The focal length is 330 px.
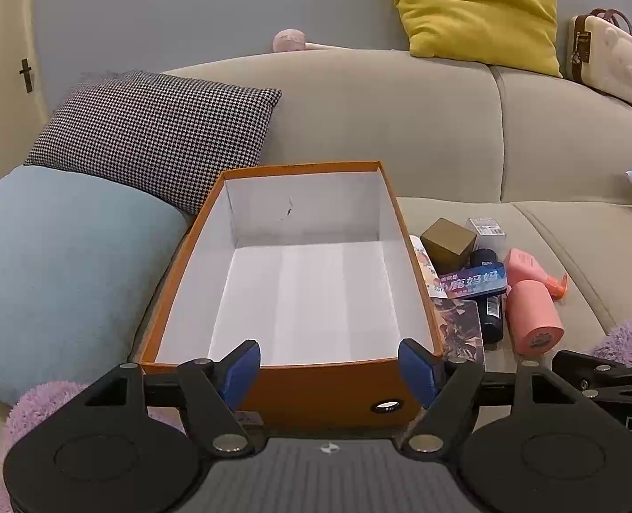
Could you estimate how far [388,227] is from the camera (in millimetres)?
411

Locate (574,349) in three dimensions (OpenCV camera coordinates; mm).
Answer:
(338, 120, 331)

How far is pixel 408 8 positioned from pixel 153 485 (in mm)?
881

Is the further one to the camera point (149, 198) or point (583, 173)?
point (583, 173)

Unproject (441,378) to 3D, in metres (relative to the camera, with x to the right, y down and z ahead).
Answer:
(0.039, 0.038, 0.093)

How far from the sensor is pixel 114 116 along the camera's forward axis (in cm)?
52.0

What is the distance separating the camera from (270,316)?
397 mm

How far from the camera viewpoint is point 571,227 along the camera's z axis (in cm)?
54.3

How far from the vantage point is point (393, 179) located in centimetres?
67.3

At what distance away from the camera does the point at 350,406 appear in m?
0.243

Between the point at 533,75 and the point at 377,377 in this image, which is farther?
the point at 533,75

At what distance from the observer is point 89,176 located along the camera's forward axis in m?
0.505

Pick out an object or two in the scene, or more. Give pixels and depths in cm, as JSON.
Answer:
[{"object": "orange box", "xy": [310, 388], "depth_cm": 22.5}, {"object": "blue cushion", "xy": [60, 263], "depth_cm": 31.8}]

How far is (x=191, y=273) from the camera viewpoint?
0.324 meters

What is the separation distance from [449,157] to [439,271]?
343 millimetres

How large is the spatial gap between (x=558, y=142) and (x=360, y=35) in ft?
1.842

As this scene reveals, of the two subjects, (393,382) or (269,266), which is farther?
(269,266)

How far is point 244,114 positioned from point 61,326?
0.445 m
